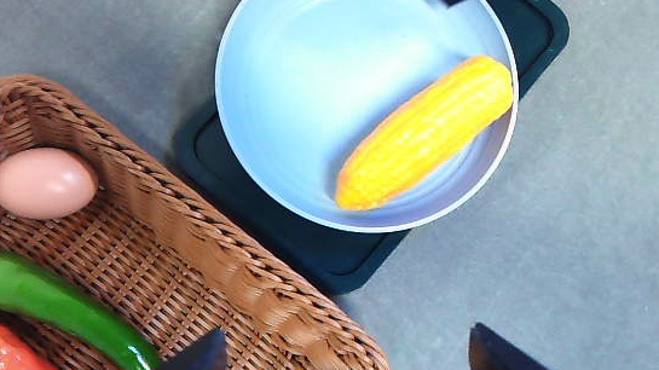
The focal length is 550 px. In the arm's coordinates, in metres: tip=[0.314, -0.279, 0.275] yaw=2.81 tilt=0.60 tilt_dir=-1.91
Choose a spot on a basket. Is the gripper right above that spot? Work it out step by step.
Basket: at (151, 250)
Where the gripper would land: (350, 344)
Offset right in the image ~ -0.130 m
Offset up in the image ~ 0.060 m
Image right, in the arm's axes = (cos(yaw), sin(yaw)) = (cos(2.81), sin(2.81)) = (-0.946, 0.326)
Image up, in the arm's axes = (-sin(yaw), cos(yaw)) = (-0.326, -0.946)
Move = offset right * image right + offset up * image up = -0.130 * (-0.946, 0.326) + 0.060 * (-0.326, -0.946) = (0.103, -0.099) m
New position = tip + move = (0.314, -0.279) + (0.103, -0.099) = (0.417, -0.378) m
Distance to move = sqrt(0.103**2 + (-0.099)**2) = 0.143 m
Lined up (within 0.02 m)? 0.143 >= 0.02, so no
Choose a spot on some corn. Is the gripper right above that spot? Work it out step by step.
Corn: at (444, 117)
Where the gripper would land: (350, 344)
Offset right in the image ~ 0.060 m
Offset up in the image ~ 0.140 m
Image right, in the arm's axes = (cos(yaw), sin(yaw)) = (cos(2.81), sin(2.81)) = (-0.946, 0.326)
Image up, in the arm's axes = (-sin(yaw), cos(yaw)) = (-0.326, -0.946)
Move = offset right * image right + offset up * image up = 0.060 * (-0.946, 0.326) + 0.140 * (-0.326, -0.946) = (-0.102, -0.113) m
New position = tip + move = (0.314, -0.279) + (-0.102, -0.113) = (0.212, -0.392) m
Distance to move = sqrt((-0.102)**2 + (-0.113)**2) = 0.152 m
Lined up (within 0.02 m)? 0.152 >= 0.02, so no
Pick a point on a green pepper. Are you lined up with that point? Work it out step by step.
Green pepper: at (4, 278)
Where the gripper would land: (350, 344)
Offset right in the image ~ -0.202 m
Offset up in the image ~ 0.038 m
Image right, in the arm's axes = (cos(yaw), sin(yaw)) = (cos(2.81), sin(2.81)) = (-0.946, 0.326)
Image up, in the arm's axes = (-sin(yaw), cos(yaw)) = (-0.326, -0.946)
Move = offset right * image right + offset up * image up = -0.202 * (-0.946, 0.326) + 0.038 * (-0.326, -0.946) = (0.179, -0.102) m
New position = tip + move = (0.314, -0.279) + (0.179, -0.102) = (0.493, -0.381) m
Distance to move = sqrt(0.179**2 + (-0.102)**2) = 0.206 m
Lined up (within 0.02 m)? 0.206 >= 0.02, so no
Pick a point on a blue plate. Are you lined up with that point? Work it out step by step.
Blue plate: at (345, 30)
Where the gripper would land: (350, 344)
Offset right in the image ~ -0.003 m
Offset up in the image ~ 0.225 m
Image right, in the arm's axes = (cos(yaw), sin(yaw)) = (cos(2.81), sin(2.81)) = (-0.946, 0.326)
Image up, in the arm's axes = (-sin(yaw), cos(yaw)) = (-0.326, -0.946)
Move = offset right * image right + offset up * image up = -0.003 * (-0.946, 0.326) + 0.225 * (-0.326, -0.946) = (-0.071, -0.214) m
New position = tip + move = (0.314, -0.279) + (-0.071, -0.214) = (0.243, -0.493) m
Distance to move = sqrt((-0.071)**2 + (-0.214)**2) = 0.225 m
Lined up (within 0.02 m)? 0.225 >= 0.02, so no
